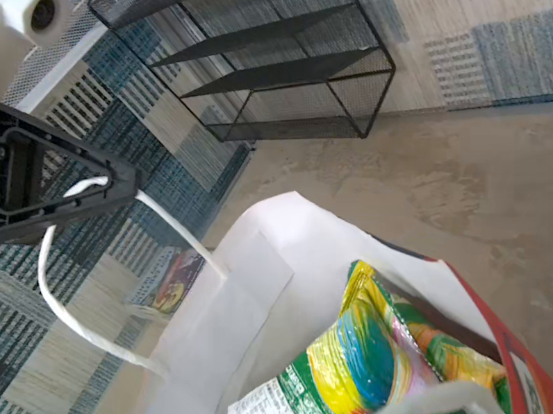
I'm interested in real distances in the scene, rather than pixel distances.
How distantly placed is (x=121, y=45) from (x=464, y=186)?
0.613 meters

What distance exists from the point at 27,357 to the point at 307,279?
24.30 inches

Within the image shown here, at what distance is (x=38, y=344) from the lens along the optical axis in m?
0.761

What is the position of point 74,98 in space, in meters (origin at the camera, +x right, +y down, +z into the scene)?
(-0.332, -0.167, 0.779)

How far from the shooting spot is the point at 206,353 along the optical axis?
285mm

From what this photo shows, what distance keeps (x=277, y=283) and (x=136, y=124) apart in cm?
62.0

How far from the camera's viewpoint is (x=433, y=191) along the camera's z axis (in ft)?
1.975

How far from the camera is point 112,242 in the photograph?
0.830m

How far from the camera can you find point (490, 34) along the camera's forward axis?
58.1 cm

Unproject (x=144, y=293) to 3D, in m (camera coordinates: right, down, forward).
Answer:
(-0.223, 0.138, 0.799)

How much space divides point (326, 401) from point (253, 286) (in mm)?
88

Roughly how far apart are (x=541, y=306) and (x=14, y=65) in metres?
0.463

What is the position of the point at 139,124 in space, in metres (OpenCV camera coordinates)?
(-0.248, -0.140, 0.857)

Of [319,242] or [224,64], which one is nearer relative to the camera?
[319,242]

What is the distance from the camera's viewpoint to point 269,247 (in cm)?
32.3

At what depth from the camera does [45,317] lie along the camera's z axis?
2.510 feet

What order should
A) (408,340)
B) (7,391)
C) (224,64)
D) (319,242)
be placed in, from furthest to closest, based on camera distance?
(224,64) > (7,391) > (319,242) > (408,340)

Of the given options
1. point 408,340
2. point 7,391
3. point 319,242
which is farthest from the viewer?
point 7,391

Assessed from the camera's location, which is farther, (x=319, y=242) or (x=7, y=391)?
(x=7, y=391)

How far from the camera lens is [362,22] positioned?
631 millimetres

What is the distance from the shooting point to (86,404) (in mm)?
815

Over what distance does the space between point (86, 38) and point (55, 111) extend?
137 mm
